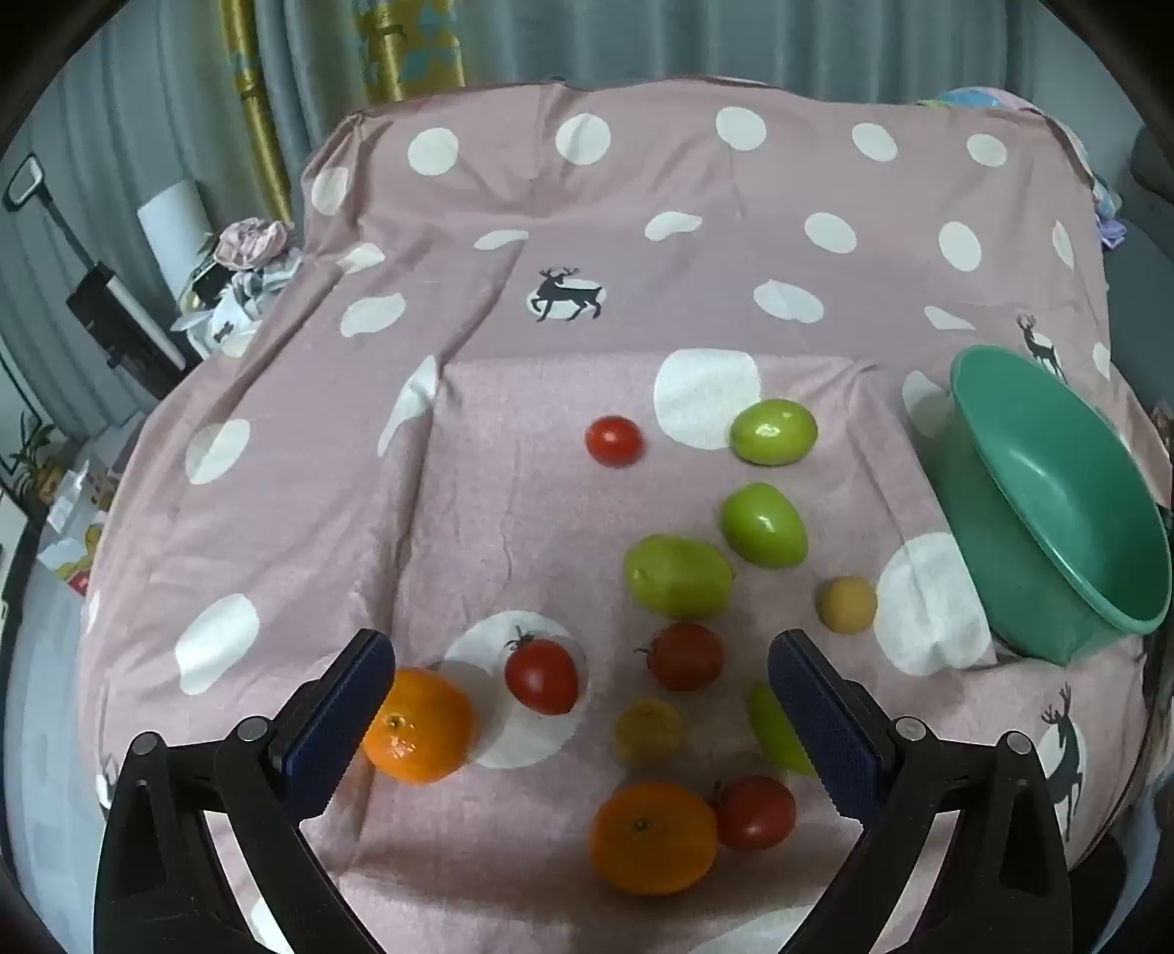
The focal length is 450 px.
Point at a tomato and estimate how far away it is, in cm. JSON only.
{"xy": [613, 439], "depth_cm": 23.2}
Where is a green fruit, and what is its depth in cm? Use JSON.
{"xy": [682, 577], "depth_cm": 17.7}
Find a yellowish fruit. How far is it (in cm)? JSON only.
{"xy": [650, 730], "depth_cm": 14.8}
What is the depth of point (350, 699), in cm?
8.1
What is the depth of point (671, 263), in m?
0.39
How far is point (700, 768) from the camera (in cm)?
15.2
